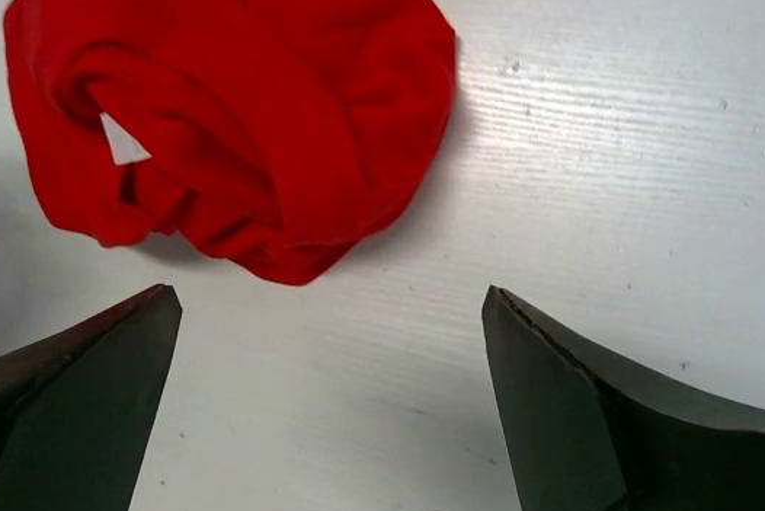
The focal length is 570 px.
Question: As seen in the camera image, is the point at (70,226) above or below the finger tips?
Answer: above

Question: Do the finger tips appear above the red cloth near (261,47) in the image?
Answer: no

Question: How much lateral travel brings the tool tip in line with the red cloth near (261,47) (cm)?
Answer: left by 3.2 centimeters

